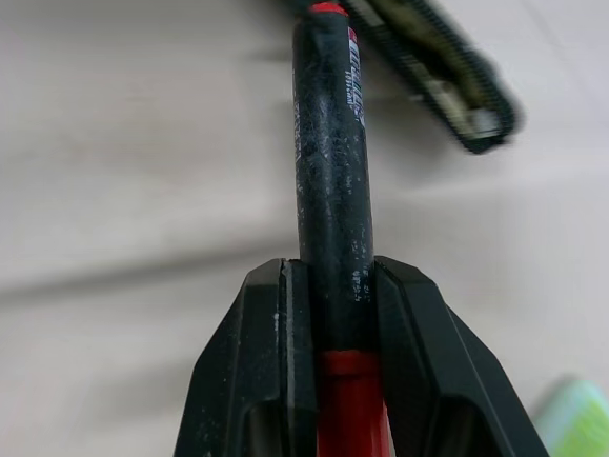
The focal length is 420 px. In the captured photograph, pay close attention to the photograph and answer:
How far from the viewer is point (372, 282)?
8.7 cm

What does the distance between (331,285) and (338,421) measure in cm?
2.5

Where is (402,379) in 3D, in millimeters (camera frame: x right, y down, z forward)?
(16, 25, 68)

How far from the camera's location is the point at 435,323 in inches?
2.67

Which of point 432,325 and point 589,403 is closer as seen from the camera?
point 432,325

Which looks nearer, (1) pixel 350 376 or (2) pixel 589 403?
(1) pixel 350 376

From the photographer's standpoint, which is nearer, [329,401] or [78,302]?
[329,401]

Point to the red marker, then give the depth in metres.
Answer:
(331, 164), 0.095 metres

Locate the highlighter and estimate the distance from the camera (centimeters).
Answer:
(580, 428), 16.1 centimeters

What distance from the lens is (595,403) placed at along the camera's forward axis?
167 millimetres

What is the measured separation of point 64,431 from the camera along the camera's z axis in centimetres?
10.9

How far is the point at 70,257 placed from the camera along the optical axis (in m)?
0.126

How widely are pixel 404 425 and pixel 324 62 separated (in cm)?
8.1

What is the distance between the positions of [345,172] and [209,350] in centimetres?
4.9

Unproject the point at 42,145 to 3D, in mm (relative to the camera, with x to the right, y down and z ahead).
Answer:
(-89, -28, 137)

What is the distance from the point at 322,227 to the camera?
9.0cm

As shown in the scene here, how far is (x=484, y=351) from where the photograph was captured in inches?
2.62

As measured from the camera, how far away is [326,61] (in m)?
0.102
